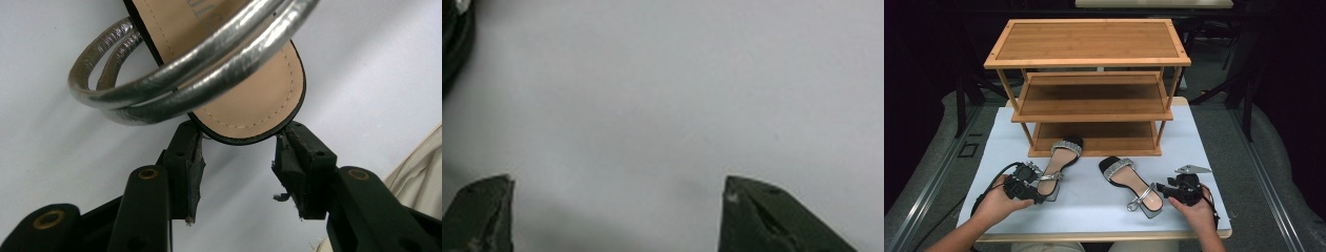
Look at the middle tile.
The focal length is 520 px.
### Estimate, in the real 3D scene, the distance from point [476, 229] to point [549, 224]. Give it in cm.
Roughly 6.2 centimetres

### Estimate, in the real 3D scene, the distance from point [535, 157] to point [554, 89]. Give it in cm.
Roughly 2.5 centimetres

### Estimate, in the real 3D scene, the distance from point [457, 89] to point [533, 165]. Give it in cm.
Roughly 4.0 centimetres

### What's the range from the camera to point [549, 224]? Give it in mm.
Roughly 133 millimetres

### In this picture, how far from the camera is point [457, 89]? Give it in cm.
Roughly 15.9 centimetres

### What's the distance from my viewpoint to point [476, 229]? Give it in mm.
Roughly 72 millimetres

